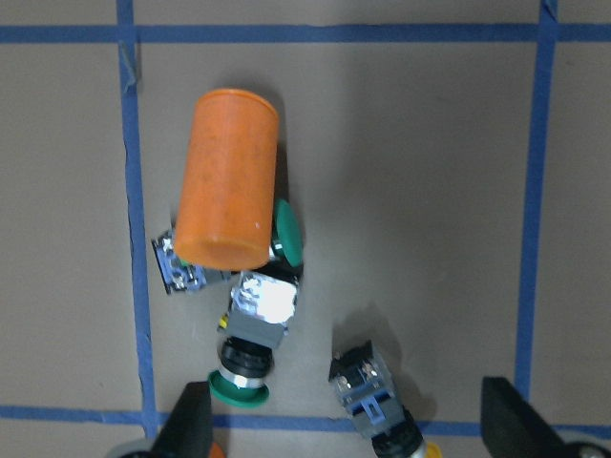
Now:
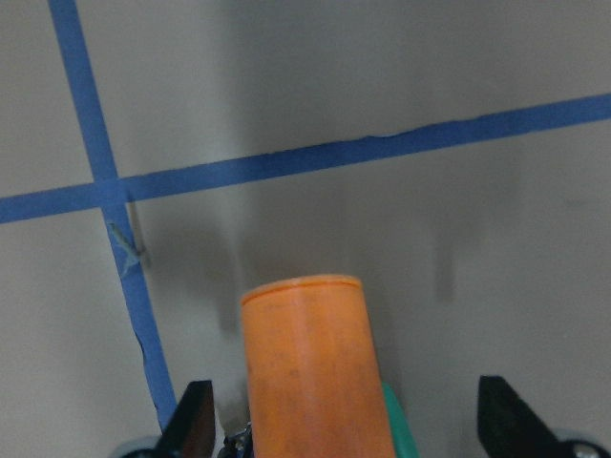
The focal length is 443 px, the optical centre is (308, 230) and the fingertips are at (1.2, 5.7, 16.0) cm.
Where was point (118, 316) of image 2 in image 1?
[114, 123]
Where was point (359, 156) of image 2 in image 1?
[296, 37]
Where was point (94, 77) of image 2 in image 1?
out of view
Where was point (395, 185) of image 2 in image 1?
[319, 62]
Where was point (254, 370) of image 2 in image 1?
[192, 140]
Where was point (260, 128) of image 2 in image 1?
[233, 6]
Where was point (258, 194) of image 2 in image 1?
[224, 52]
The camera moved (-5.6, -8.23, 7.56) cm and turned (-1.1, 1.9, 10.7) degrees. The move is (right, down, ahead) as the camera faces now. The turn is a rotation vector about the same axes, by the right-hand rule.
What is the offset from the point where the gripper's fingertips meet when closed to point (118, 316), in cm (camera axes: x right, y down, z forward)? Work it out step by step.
In image 1: (114, 123)
Lens distortion: small
Corrected for the turn = (114, 123) rotated by (1.1, -1.9, -10.7) degrees = (78, 152)
Parallax in y = 152 - 316 = -164 px
Pixels from centre = 152 - 230 = -78 px
Depth = (focal length × move down - pixels from centre × move ahead) / parallax = (443 × (-8.23) - (-78) × 7.56) / (-164) = (-3645.89 - (-589.68)) / (-164) = -3056.21 / (-164) = 18.6 cm
Right of the camera = (x - centre x) × depth / focal length = (118 - 308) × 18.6 / 443 = -8.0 cm
Down from the camera = (y - centre y) × depth / focal length = (316 - 230) × 18.6 / 443 = 3.6 cm
Offset = (right, down, depth) - fingertips = (-8.0, 3.6, 18.6) - (1.2, 5.7, 16.0) = (-9.2, -2.1, 2.6) cm
Is that point where the fingertips would close? no
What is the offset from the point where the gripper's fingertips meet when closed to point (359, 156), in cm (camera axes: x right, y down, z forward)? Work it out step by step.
In image 1: (296, 37)
Lens distortion: small
Corrected for the turn = (296, 37) rotated by (1.1, -1.9, -10.7) degrees = (244, 33)
Parallax in y = 33 - 156 = -123 px
Pixels from centre = 33 - 230 = -197 px
Depth = (focal length × move down - pixels from centre × move ahead) / parallax = (443 × (-8.23) - (-197) × 7.56) / (-123) = (-3645.89 - (-1489.32)) / (-123) = -2156.57 / (-123) = 17.5 cm
Right of the camera = (x - centre x) × depth / focal length = (359 - 308) × 17.5 / 443 = 2.0 cm
Down from the camera = (y - centre y) × depth / focal length = (156 - 230) × 17.5 / 443 = -2.9 cm
Offset = (right, down, depth) - fingertips = (2.0, -2.9, 17.5) - (1.2, 5.7, 16.0) = (0.8, -8.6, 1.5) cm
Is that point where the fingertips would close? no
